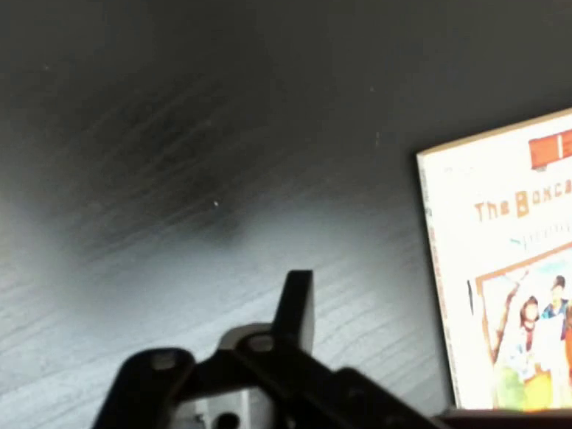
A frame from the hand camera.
Input: Tell me how far into the scene the book at (544, 180) sits, measured from the camera. Use millimetres.
Output: 229 mm
Input: Looking at this photo, what's the depth of point (380, 89), in millimetres?
Output: 203 mm
Input: What's the distance to point (27, 144) from the camera position, in millimetres?
Output: 176 mm
Input: Need depth of point (77, 177) from the camera. Use millimetres.
Output: 182 mm
Input: Depth of point (525, 92) from the viewer, in millimetres?
Output: 221 mm
Input: From this vantage point, how far off is point (154, 346), in millimetres?
Output: 199 mm
Input: How far from the book at (544, 180) is point (77, 177), in millimetres?
Output: 186 mm
